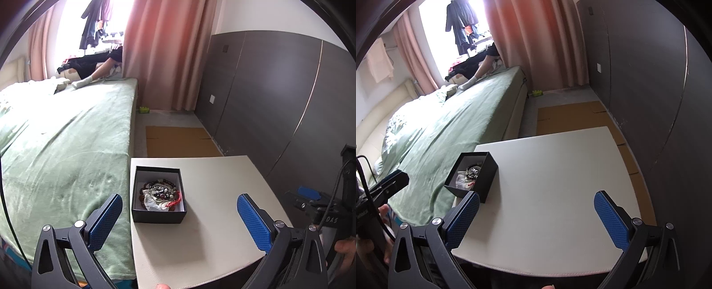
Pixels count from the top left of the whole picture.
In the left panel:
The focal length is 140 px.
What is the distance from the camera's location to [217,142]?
1.367m

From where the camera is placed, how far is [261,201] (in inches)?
13.76

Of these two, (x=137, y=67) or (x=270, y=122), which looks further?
(x=137, y=67)

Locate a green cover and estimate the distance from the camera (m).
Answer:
(62,155), 0.343 m

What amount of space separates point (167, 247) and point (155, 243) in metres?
0.025

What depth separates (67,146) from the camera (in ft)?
1.253

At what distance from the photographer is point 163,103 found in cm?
167.4

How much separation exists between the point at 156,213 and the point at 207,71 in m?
1.698

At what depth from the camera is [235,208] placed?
1.074 feet

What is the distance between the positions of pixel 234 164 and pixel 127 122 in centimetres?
49.0

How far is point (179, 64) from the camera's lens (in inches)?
53.80

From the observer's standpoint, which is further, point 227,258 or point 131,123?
point 131,123

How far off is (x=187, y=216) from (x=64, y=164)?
395 mm

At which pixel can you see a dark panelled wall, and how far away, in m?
(278, 93), 0.623 m

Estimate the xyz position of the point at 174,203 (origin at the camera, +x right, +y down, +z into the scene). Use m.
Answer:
(-0.009, 0.100, 0.268)

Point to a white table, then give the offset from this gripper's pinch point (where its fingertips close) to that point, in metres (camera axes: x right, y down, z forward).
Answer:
(213,239), offset (0.077, 0.153, 0.122)

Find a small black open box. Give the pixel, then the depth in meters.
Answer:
[159,214], 0.238 meters

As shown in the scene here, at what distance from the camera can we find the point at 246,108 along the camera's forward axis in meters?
0.931

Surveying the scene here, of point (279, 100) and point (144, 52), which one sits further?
point (144, 52)

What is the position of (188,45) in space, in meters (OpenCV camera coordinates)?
(0.109, -1.259, 1.223)

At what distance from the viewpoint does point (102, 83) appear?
110.8cm
